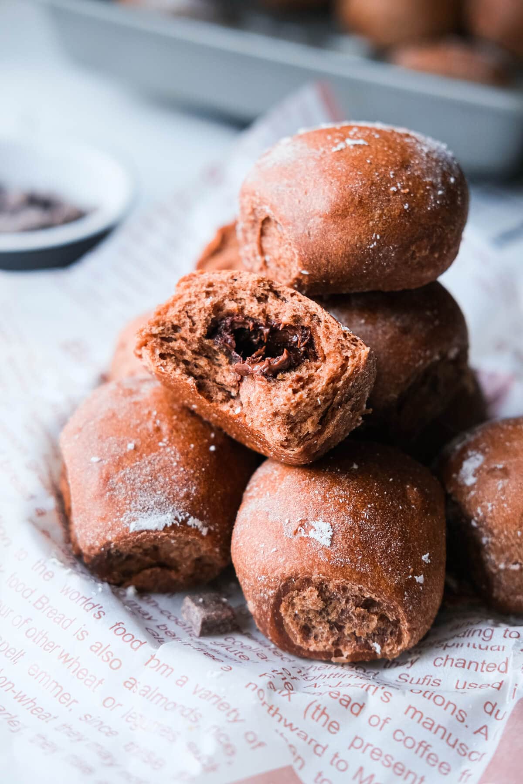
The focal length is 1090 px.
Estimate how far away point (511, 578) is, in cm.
30.9
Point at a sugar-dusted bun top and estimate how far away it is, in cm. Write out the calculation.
Position in the image: (353, 209)
Edges: (240, 219), (467, 201)
Span in pixels = √((467 − 240)² + (219 − 201)²) = 228 px
Real span ≈ 6.4 cm
Depth = focal length × real span ÷ span in pixels = 1090 × 6.4 ÷ 228 = 30.6 cm
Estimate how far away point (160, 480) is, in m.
0.313
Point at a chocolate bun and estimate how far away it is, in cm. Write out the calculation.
Position in the image: (259, 364)
Edges: (157, 309), (360, 415)
Span in pixels = √((360 − 157)² + (415 − 309)²) = 229 px
Real span ≈ 6.2 cm
Depth = focal length × real span ÷ span in pixels = 1090 × 6.2 ÷ 229 = 29.5 cm
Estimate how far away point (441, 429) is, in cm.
36.2
